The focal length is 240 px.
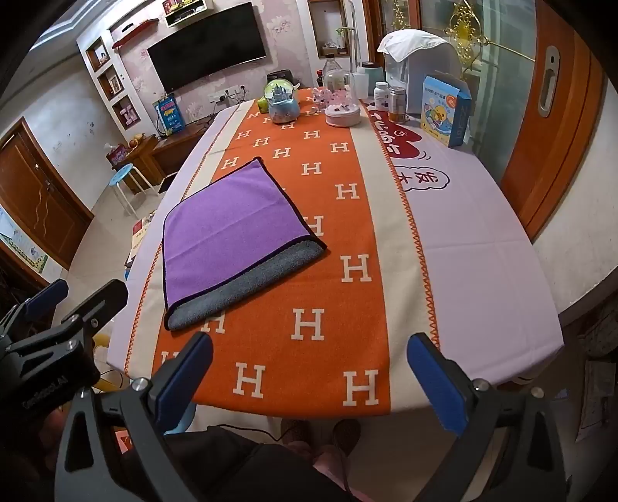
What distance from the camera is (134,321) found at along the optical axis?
369 mm

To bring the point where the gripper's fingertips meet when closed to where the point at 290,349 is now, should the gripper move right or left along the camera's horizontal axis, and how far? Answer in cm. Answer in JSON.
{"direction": "left", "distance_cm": 2.7}

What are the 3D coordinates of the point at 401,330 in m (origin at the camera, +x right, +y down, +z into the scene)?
(0.122, 0.087, 0.292)

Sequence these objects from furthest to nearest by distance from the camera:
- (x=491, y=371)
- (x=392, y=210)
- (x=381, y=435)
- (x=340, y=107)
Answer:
(x=381, y=435)
(x=340, y=107)
(x=392, y=210)
(x=491, y=371)

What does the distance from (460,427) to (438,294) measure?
0.288 m

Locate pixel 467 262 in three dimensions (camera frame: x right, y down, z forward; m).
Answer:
(0.257, -0.005, 0.326)

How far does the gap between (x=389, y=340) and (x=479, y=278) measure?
0.612 ft

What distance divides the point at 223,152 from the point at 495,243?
0.740 metres

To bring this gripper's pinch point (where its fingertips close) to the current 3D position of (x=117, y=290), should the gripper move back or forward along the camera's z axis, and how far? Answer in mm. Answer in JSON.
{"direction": "back", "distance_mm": 20}

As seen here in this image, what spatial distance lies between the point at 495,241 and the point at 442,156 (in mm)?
267

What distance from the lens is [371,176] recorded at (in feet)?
1.511

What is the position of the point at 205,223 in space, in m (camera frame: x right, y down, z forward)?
(-0.221, -0.089, 0.461)

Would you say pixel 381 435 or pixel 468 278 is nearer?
pixel 468 278

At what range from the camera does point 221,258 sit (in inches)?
15.86

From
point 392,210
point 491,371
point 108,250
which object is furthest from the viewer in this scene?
point 108,250

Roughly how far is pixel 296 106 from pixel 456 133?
1.620 ft

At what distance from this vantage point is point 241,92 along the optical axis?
1.816 meters

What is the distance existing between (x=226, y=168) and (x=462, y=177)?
0.595 metres

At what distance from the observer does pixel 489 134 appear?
0.538 metres

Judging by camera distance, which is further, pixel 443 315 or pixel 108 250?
pixel 108 250

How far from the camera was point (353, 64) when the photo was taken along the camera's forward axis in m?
1.465

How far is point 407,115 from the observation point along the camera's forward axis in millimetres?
612

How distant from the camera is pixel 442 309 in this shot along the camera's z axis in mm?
296

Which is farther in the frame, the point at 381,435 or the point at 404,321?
the point at 381,435

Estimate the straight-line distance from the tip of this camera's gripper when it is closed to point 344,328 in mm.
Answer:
191

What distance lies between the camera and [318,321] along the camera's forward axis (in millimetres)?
320

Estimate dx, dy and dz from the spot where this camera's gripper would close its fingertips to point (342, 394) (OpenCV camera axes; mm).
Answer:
(39, 125, 134)
